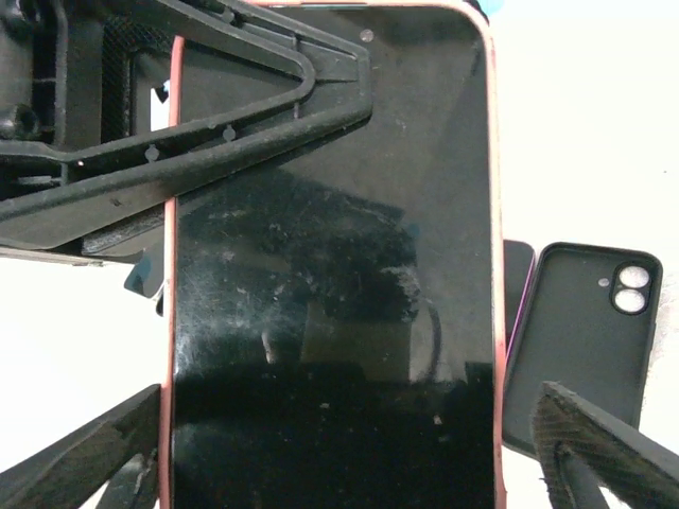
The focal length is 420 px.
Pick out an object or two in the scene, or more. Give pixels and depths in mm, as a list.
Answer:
- phone (329, 265): 90 mm

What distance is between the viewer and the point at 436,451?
86 millimetres

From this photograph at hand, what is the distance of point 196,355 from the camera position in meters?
0.089

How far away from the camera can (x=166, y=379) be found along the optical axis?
0.090 metres

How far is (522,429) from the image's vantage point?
260 mm

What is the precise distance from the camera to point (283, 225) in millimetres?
91

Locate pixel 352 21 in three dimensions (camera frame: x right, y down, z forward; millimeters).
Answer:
(2, -52, 91)

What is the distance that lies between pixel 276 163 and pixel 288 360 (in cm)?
4.3

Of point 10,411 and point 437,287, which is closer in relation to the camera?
point 437,287

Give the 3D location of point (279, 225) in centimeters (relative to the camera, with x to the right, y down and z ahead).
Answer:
(-1.4, -0.6, 9.1)

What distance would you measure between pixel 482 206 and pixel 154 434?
8.6cm

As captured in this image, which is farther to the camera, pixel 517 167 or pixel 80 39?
pixel 517 167

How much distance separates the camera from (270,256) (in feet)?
0.297

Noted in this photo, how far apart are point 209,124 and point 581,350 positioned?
0.276 meters

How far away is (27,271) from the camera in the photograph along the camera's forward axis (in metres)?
0.625

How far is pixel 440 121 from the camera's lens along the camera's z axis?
3.55 inches

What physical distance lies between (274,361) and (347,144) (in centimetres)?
5.0

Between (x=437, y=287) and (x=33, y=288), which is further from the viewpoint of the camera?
(x=33, y=288)
